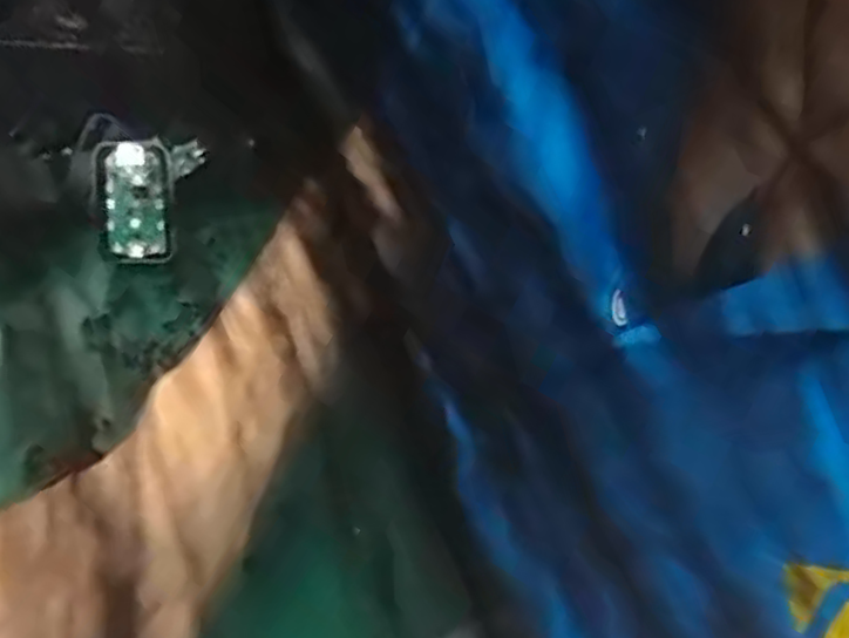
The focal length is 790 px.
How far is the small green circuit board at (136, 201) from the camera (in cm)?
47.9
